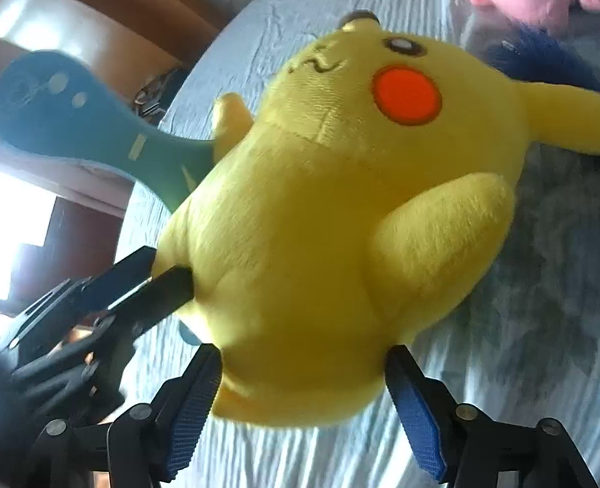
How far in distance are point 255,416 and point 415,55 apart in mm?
166

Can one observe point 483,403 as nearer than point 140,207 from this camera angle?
Yes

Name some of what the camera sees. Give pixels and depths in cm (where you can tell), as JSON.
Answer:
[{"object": "blue toy", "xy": [57, 109]}, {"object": "yellow plush", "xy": [335, 226], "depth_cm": 10.8}]

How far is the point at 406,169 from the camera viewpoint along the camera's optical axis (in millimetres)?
105

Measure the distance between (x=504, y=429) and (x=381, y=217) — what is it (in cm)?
7.9

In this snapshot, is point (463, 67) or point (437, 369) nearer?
point (463, 67)

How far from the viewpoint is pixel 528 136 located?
4.41 inches

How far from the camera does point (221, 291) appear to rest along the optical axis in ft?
0.395

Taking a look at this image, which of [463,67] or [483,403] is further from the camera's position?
[483,403]

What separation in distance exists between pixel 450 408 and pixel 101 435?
0.321ft

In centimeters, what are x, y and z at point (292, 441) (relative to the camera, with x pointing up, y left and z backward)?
(-15.0, 0.6, -20.4)

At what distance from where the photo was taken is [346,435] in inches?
7.16

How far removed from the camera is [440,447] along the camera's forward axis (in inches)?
2.32

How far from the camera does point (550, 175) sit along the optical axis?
14.9 centimetres

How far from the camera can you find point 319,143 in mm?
111

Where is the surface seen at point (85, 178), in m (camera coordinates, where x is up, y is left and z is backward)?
(0.296, 0.908, -1.079)

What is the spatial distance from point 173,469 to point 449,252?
9.9 centimetres

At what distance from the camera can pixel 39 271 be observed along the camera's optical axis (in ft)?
3.553
